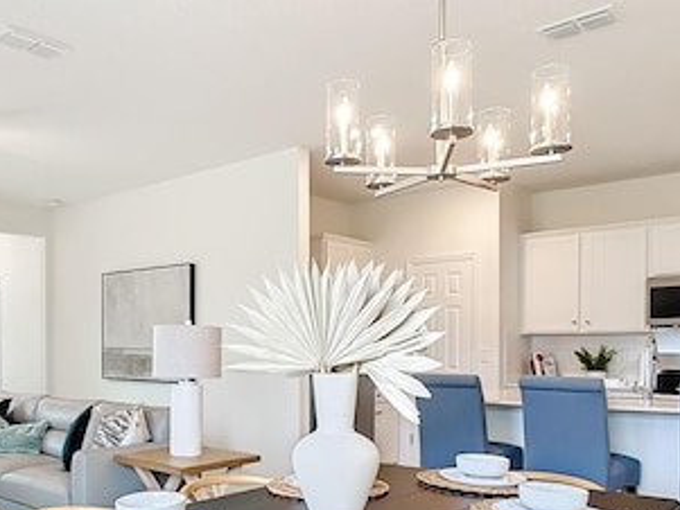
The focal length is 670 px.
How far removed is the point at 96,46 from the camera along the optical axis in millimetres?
3309

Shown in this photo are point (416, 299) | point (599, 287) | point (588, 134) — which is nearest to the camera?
point (416, 299)

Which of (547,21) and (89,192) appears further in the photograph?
(89,192)

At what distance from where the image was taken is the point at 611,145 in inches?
210

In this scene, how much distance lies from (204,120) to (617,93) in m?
2.42

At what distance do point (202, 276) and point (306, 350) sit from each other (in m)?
3.98

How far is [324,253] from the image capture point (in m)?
6.18

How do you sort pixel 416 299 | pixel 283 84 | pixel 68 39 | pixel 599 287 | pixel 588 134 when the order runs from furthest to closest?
pixel 599 287 > pixel 588 134 > pixel 283 84 > pixel 68 39 > pixel 416 299

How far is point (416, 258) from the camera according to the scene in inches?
257

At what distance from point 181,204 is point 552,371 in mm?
3603

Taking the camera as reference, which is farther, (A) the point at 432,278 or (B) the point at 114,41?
(A) the point at 432,278

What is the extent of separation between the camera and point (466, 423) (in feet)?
12.5

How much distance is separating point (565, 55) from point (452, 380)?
5.67 feet

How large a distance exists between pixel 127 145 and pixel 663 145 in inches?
151

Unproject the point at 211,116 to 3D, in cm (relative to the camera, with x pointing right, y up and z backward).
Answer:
(-83, 85, -432)

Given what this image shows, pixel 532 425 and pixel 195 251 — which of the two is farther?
pixel 195 251

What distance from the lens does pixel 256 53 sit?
347 cm

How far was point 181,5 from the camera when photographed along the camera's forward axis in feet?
9.77

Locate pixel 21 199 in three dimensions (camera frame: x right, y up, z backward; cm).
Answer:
(-316, 54, -644)

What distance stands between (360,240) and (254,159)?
73.0 inches

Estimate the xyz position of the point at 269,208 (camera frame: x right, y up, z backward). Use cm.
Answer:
(-55, 32, -513)

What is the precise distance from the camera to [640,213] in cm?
633

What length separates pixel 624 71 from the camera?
3936mm
